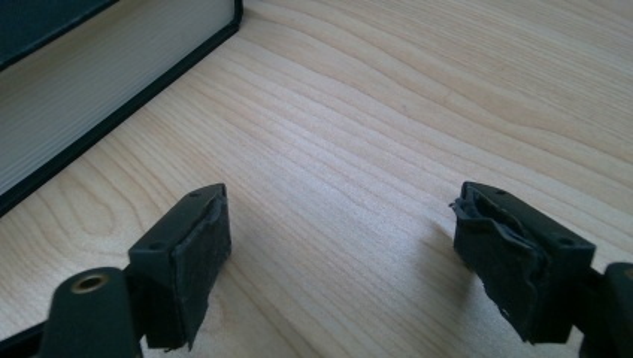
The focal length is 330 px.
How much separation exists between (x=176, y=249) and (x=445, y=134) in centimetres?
10.6

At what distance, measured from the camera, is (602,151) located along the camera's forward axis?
0.404ft

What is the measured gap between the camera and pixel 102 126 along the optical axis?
0.124 m

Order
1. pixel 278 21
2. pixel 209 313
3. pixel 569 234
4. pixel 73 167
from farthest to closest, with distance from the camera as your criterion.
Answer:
pixel 278 21
pixel 73 167
pixel 209 313
pixel 569 234

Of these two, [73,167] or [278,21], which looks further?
[278,21]

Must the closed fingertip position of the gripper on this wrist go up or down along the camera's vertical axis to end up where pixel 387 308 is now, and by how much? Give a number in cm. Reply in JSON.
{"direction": "down", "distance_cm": 3.2}

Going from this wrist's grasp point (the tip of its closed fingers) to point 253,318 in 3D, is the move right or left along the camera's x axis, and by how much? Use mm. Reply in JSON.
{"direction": "left", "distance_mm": 27}

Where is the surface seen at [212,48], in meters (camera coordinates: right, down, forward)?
(-0.048, -0.060, 0.149)

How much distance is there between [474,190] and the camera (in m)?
0.084

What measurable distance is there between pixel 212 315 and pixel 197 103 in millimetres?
84

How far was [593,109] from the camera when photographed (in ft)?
0.438

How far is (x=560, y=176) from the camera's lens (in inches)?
4.63

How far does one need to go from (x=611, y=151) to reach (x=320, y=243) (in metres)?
0.117

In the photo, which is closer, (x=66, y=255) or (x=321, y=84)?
(x=66, y=255)

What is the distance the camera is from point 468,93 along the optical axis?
0.138 metres

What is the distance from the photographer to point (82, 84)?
4.47 inches

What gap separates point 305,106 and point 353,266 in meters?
0.068

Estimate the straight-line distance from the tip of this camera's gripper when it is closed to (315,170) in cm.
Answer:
1.4

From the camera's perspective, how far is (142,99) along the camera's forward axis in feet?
0.432

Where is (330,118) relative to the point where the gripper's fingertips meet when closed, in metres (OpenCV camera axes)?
(-0.003, -0.031, 0.018)

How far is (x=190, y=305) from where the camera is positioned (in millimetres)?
64

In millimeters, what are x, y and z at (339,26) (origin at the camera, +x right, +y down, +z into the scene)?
(12, -75, 160)

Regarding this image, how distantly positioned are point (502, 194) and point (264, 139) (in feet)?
0.270

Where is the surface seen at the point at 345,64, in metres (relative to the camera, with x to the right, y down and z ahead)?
(0.013, -0.051, 0.146)

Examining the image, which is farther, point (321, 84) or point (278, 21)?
point (278, 21)

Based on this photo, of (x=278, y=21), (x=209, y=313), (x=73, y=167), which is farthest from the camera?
(x=278, y=21)
